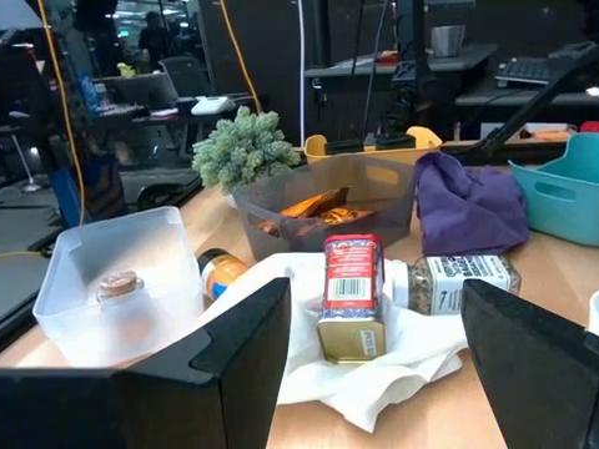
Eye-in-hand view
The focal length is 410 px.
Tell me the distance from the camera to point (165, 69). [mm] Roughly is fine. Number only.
2533

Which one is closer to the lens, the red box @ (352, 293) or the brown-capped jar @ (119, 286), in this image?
red box

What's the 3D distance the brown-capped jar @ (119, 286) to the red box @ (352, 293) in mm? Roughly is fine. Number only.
205

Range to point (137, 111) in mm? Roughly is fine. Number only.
2290

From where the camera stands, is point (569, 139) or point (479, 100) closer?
point (569, 139)

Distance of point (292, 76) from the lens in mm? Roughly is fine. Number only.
2557

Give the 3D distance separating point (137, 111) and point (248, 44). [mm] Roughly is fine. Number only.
825

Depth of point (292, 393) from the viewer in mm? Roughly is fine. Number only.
274

